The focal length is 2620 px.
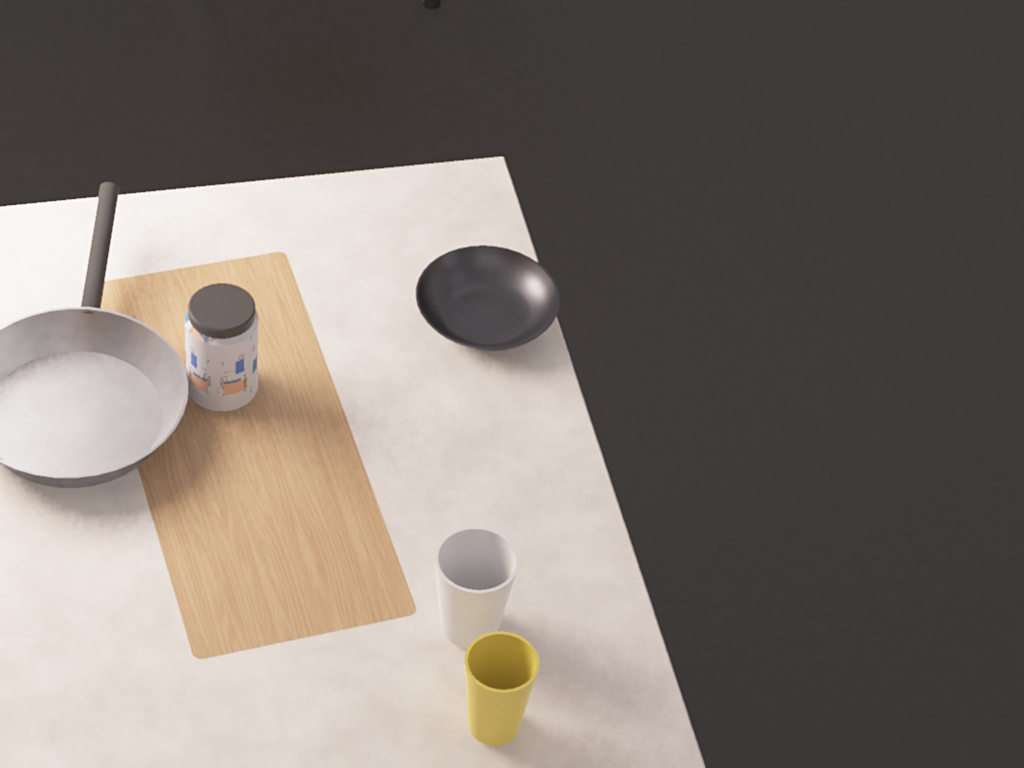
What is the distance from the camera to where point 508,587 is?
2.542 meters

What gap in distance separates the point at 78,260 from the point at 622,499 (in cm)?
102.1

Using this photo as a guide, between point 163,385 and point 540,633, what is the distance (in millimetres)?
497

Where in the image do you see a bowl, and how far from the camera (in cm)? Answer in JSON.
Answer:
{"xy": [487, 297], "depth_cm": 293.0}

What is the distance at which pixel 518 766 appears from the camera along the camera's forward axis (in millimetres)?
2518

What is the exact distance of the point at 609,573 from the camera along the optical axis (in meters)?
2.685

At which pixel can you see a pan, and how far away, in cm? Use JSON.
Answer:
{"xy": [86, 383], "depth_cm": 279.7}

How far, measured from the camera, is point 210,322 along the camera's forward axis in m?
2.702

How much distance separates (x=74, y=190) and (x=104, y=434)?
1.310m

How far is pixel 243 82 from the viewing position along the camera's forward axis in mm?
4187

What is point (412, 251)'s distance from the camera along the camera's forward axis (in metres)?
2.976

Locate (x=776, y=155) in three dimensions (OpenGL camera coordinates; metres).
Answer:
(0.420, 0.363, -4.170)

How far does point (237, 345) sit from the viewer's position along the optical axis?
271.5 cm

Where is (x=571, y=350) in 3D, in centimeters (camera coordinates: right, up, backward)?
(8.7, 4.9, -384.9)

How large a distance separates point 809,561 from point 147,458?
119.5cm

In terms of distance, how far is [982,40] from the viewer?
440.3 cm

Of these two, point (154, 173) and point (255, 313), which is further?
point (154, 173)

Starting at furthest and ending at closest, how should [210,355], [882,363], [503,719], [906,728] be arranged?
[882,363]
[906,728]
[210,355]
[503,719]

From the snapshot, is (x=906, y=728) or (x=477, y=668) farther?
(x=906, y=728)
